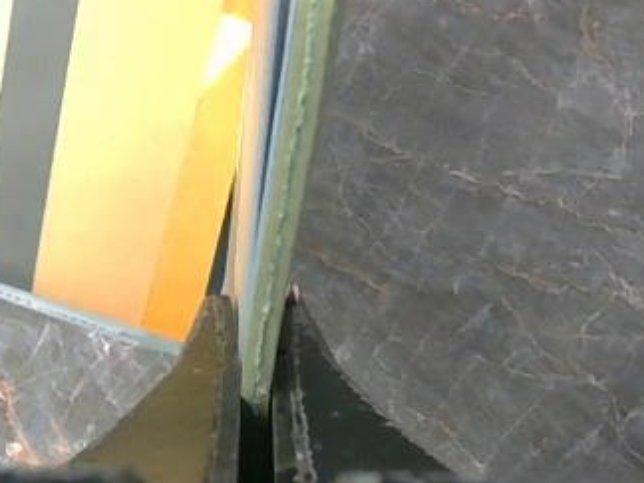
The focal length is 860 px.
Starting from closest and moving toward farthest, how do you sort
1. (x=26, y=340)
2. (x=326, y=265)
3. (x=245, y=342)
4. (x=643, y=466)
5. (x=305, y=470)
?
(x=305, y=470) → (x=245, y=342) → (x=643, y=466) → (x=326, y=265) → (x=26, y=340)

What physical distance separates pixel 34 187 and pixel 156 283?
0.029 m

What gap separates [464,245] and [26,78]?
162 millimetres

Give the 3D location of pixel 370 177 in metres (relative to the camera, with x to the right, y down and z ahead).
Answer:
(0.016, -0.022, 0.301)

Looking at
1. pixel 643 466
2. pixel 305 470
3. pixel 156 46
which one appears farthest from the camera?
pixel 643 466

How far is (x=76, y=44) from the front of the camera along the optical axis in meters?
0.150

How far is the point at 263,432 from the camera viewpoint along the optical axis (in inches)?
3.49

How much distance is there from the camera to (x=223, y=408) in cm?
9.5

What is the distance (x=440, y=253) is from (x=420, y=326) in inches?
1.01

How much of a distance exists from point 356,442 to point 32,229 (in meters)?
0.095

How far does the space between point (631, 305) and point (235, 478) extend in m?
0.202

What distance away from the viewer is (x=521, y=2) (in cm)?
31.6

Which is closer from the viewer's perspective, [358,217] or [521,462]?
[521,462]

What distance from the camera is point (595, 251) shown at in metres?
0.263

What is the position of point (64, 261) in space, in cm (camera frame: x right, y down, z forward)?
(-4.9, 0.4, 16.0)

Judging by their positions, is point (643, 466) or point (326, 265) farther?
point (326, 265)

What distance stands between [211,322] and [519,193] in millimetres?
174

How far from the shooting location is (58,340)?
0.309 m

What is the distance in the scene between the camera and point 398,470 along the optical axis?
7.8cm

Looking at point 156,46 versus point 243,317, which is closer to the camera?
point 243,317

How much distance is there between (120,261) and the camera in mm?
158

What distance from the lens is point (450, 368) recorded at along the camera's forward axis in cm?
26.0

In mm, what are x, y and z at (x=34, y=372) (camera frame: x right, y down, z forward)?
(-104, 47, 306)
